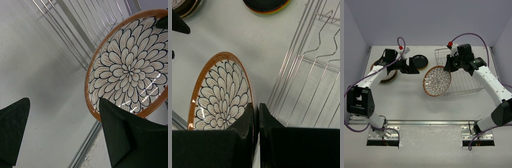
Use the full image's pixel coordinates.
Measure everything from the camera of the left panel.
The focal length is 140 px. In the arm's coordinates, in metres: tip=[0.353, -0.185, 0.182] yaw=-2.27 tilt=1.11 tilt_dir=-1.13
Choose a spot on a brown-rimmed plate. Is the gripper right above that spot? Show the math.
Brown-rimmed plate: at (134, 64)
Going straight down, the gripper lands at: (10, 98)
Error right in the image ≈ 0.148 m
Error up in the image ≈ 0.059 m
Image right, in the arm's axes = (cos(yaw), sin(yaw)) = (cos(-2.27), sin(-2.27)) = (-0.644, -0.765)
Image up, in the arm's axes = (-sin(yaw), cos(yaw)) = (0.765, -0.644)
Move = error right × image right + error up × image up = 0.148 × (-0.644, -0.765) + 0.059 × (0.765, -0.644) = (-0.050, -0.151) m
Target = tip + move = (0.353, -0.185) + (-0.050, -0.151) = (0.303, -0.336) m
Distance to move = √((-0.050)² + (-0.151)²) = 0.159 m
Lined up (within 0.02 m)? 0.159 ≥ 0.02, so no
